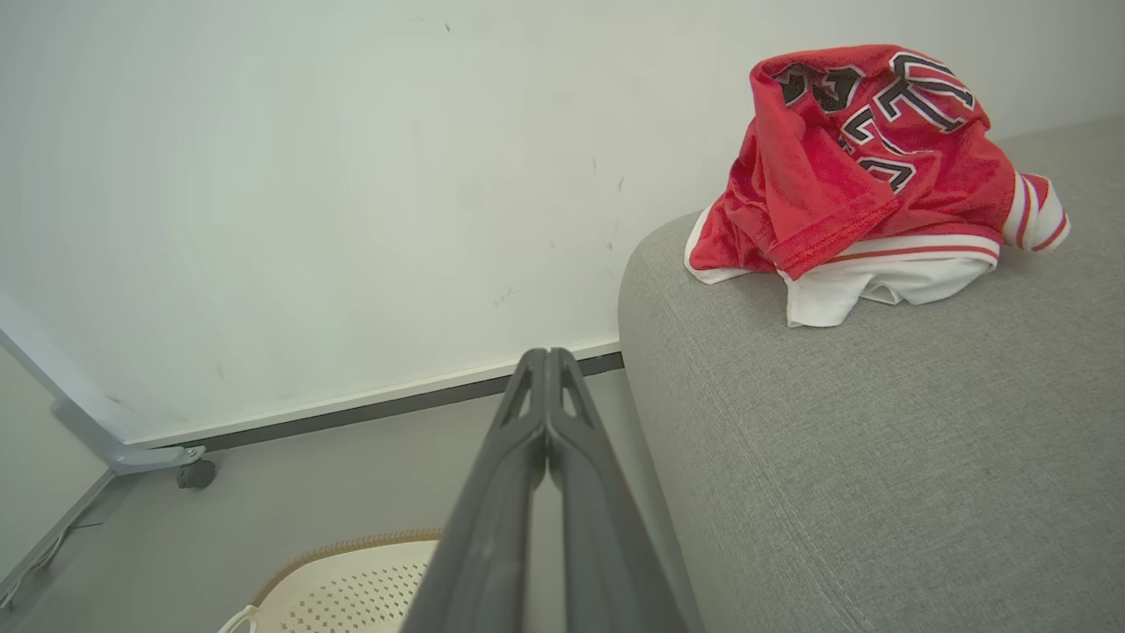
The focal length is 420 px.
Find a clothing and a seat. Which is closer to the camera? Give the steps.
Clothing: pixel (866, 181), depth ~ 26.1 cm
Seat: pixel (836, 456), depth ~ 22.5 cm
Compare the depths: 22.5 < 26.1
Closer: seat
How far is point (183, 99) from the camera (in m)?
0.540
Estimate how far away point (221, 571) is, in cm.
65.8
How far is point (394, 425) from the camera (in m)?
0.846
